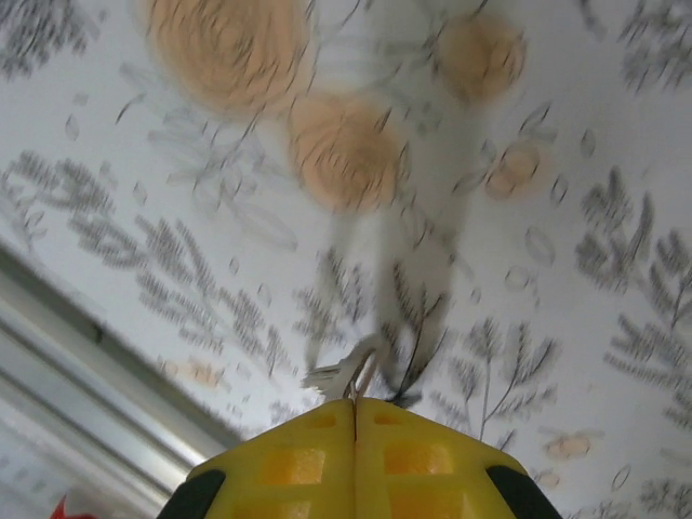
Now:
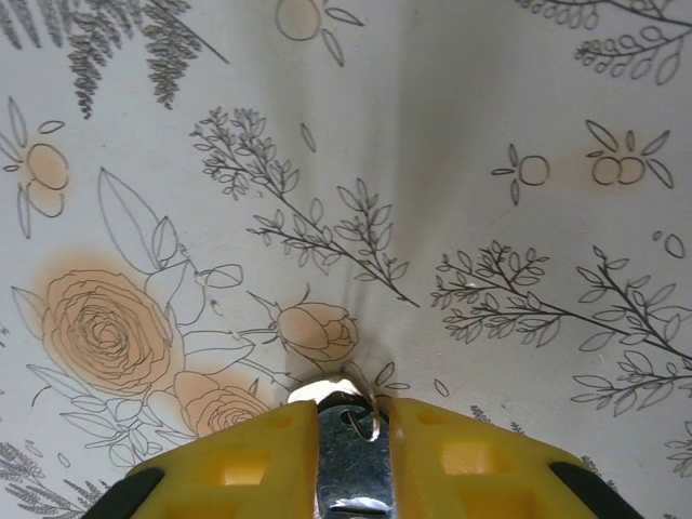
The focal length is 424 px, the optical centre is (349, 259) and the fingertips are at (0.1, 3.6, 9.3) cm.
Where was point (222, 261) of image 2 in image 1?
out of view
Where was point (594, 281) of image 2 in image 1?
out of view
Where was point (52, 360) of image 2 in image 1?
[152, 64]
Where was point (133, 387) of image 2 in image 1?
[243, 106]
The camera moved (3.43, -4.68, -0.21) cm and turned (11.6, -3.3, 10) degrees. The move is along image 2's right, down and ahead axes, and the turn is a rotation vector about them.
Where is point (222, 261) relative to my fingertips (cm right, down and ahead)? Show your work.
In image 1: out of view, so can't triangulate
Depth by eye ≈ 9.7 cm
Right of the camera = (x − centre x) × depth ÷ focal length = (222 − 349) × 9.7 ÷ 424 = -2.9 cm
Down from the camera = (y − centre y) × depth ÷ focal length = (261 − 259) × 9.7 ÷ 424 = 0.0 cm
Offset = (right, down, depth) − fingertips = (-2.9, 0.0, 9.7) − (0.1, 3.6, 9.3) = (-3.0, -3.6, 0.4) cm
Between the fingers? no
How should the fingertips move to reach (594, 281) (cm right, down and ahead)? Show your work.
In image 1: out of view, so can't triangulate
Depth by eye ≈ 8.4 cm
Right of the camera = (x − centre x) × depth ÷ focal length = (594 − 349) × 8.4 ÷ 424 = 4.9 cm
Down from the camera = (y − centre y) × depth ÷ focal length = (281 − 259) × 8.4 ÷ 424 = 0.4 cm
Offset = (right, down, depth) − fingertips = (4.9, 0.4, 8.4) − (0.1, 3.6, 9.3) = (4.8, -3.2, -0.9) cm
Between the fingers? no
